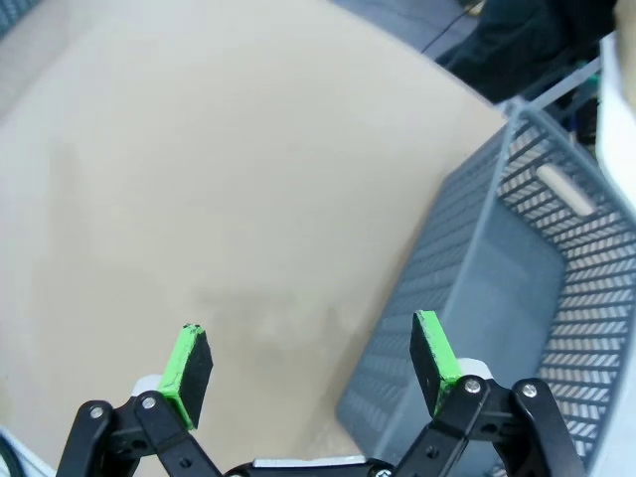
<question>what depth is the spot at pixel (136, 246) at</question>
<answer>285 mm</answer>
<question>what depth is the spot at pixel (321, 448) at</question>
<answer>285 mm</answer>
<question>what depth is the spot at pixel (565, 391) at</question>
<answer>285 mm</answer>
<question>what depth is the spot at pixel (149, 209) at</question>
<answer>293 mm</answer>
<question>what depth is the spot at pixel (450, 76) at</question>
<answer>395 mm</answer>
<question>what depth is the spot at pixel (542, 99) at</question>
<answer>1446 mm</answer>
